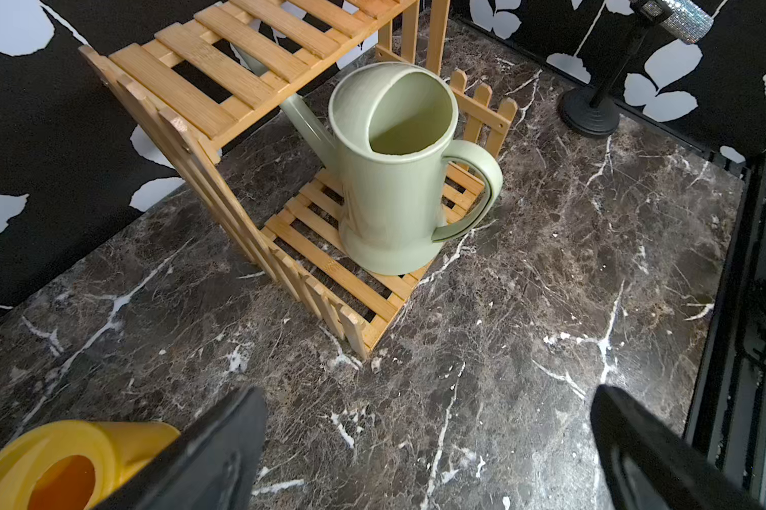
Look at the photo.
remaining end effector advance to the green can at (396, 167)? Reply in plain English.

The green can at (396, 167) is 7.9 inches ahead.

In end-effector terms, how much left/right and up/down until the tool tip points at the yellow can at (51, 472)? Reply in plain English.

10.6 inches left and 7.2 inches down in the gripper frame.

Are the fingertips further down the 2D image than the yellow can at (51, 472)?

No.

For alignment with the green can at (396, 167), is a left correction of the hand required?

Yes.

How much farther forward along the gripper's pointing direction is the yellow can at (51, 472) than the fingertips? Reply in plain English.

It's 3.0 inches.

